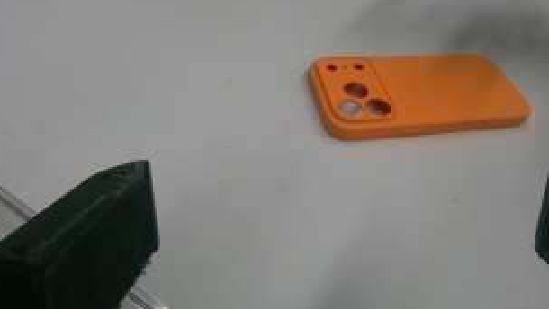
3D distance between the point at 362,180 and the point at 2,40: 10.6 inches
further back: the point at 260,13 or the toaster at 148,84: toaster not found
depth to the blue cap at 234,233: not in view
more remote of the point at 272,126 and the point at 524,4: the point at 524,4
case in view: yes
